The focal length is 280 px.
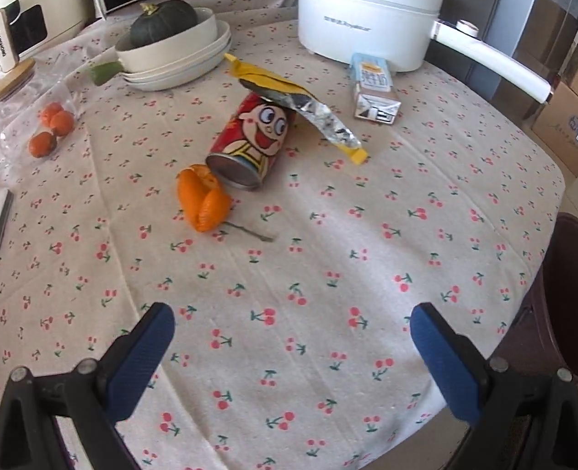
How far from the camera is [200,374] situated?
16.8 centimetres

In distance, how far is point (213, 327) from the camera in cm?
18.5

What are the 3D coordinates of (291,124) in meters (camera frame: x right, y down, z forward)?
(0.002, -0.098, 0.237)

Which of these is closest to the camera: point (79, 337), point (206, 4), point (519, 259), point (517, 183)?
point (79, 337)

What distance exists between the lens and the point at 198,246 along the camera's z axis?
21.4 cm

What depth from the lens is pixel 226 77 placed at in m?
0.325

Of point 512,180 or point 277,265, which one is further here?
point 512,180

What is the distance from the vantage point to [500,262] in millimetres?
198

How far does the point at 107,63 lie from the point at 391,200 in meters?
0.389

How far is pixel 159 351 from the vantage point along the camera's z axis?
0.295 ft

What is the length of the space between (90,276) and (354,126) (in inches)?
11.68

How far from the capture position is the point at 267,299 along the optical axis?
19.6 cm

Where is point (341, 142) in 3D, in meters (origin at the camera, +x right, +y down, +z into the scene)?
(0.045, -0.080, 0.232)

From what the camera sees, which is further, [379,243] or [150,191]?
[150,191]

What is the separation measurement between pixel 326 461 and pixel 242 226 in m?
0.187

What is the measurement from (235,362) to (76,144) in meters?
0.330

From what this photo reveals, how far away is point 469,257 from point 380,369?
0.384ft

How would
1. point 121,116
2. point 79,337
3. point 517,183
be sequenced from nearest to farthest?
point 79,337 → point 517,183 → point 121,116

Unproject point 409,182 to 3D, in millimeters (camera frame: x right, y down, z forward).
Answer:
(112, -48, 241)

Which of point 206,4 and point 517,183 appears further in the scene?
point 206,4

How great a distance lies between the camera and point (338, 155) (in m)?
0.256

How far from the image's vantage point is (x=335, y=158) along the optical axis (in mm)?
253

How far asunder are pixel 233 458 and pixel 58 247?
0.239m
